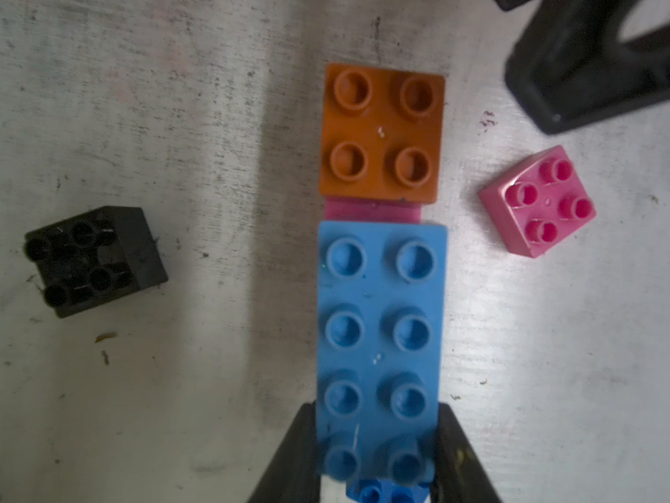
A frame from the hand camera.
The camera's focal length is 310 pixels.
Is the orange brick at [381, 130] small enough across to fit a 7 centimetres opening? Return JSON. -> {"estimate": true}
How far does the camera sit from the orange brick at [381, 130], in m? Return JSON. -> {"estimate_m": 0.081}
